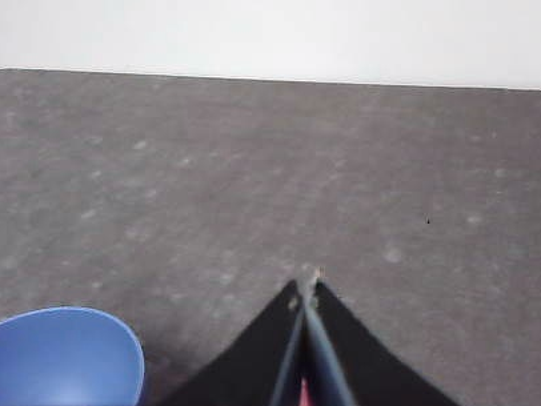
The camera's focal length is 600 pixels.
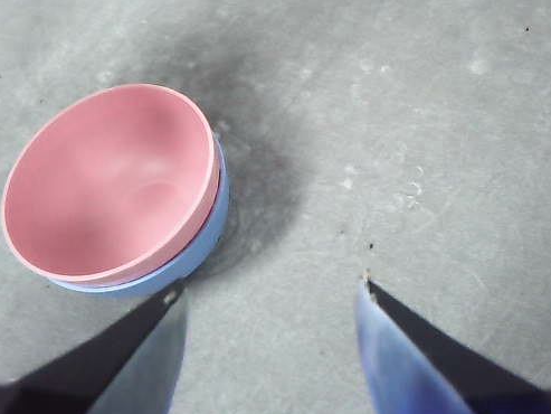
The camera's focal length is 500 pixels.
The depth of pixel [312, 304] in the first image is 11.7 cm.
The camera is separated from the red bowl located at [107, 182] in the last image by 40.7 cm.
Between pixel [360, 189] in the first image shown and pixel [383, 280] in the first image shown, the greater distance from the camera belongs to pixel [360, 189] in the first image shown.
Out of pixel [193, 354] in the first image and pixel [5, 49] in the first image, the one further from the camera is pixel [5, 49] in the first image.
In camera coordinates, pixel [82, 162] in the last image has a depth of 39.0 cm.
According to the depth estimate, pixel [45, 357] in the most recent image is 37.9 cm from the camera.
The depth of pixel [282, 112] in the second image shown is 44.2 cm.
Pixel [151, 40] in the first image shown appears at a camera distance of 90.3 cm.
